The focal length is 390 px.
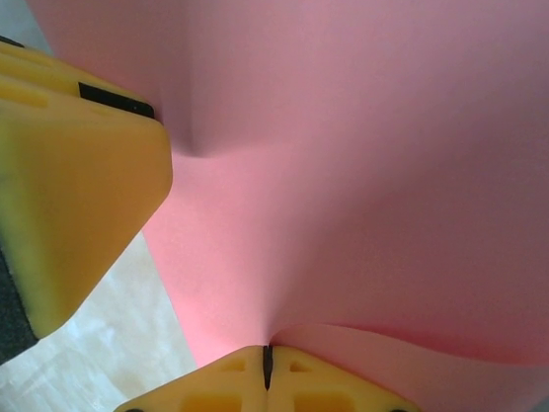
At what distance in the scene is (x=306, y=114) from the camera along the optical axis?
2.70 inches

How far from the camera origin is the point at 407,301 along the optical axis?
0.226 feet

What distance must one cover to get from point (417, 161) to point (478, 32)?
0.019m

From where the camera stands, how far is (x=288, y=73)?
0.068m

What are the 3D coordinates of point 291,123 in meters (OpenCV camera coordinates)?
(0.003, -0.015, 0.071)

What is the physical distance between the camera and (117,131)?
62 millimetres

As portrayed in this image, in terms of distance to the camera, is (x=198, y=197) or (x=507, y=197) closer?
(x=507, y=197)

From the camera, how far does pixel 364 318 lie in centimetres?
7.5

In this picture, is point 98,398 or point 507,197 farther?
point 98,398

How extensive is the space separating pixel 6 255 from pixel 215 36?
5.2 cm

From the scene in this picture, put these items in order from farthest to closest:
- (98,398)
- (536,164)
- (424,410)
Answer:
(98,398) → (424,410) → (536,164)

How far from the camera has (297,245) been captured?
0.259ft

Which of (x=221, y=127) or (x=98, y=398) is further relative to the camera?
(x=98, y=398)

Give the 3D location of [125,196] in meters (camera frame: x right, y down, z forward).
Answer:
(-0.026, -0.002, 0.067)

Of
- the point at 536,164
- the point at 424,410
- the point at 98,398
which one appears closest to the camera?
the point at 536,164

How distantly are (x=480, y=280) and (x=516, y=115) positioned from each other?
25 mm

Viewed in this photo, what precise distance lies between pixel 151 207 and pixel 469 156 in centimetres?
5.6

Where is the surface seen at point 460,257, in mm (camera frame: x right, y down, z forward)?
(29, 8, 61)

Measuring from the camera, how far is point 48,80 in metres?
0.077

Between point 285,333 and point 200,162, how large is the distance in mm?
44

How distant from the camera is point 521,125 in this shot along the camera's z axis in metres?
0.051

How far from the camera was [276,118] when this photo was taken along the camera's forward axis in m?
0.072
